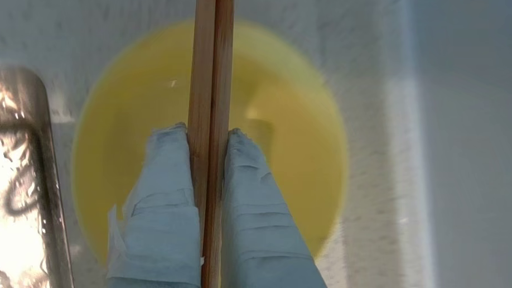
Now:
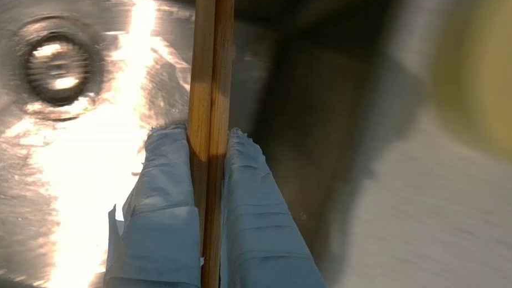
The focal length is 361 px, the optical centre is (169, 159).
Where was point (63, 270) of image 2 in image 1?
out of view
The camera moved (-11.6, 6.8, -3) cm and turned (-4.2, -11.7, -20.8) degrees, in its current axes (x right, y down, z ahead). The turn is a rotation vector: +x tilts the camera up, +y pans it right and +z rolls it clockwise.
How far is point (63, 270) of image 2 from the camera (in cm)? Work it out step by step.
In image 1: out of view, so can't triangulate
Depth: about 43.5 cm
